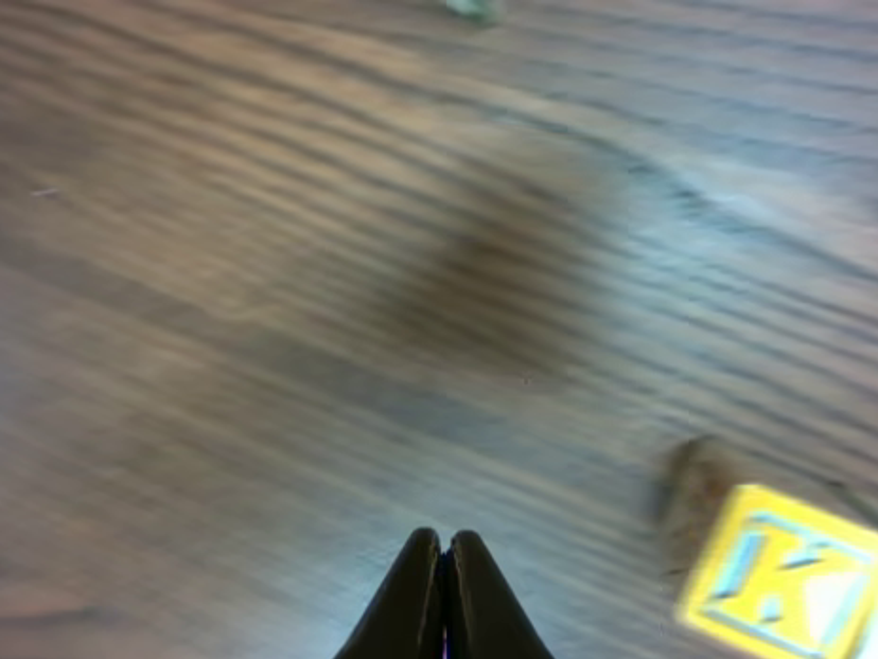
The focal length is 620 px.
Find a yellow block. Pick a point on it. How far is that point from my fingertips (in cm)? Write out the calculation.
Where the fingertips would meet: at (439, 563), depth ≈ 9.5 cm
Yellow block: at (780, 595), depth ≈ 10.9 cm
Ahead = object depth − fingertip depth = 10.9 − 9.5 = 1.4 cm
Right of the fingertips ≈ 6.1 cm
Down from the fingertips ≈ 1.1 cm
Distance = √(ahead² + right² + down²) = √(1.4² + 6.1² + 1.1²) = 6.4 cm
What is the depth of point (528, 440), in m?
0.145
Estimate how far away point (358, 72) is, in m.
0.143
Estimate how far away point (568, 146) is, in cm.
13.7
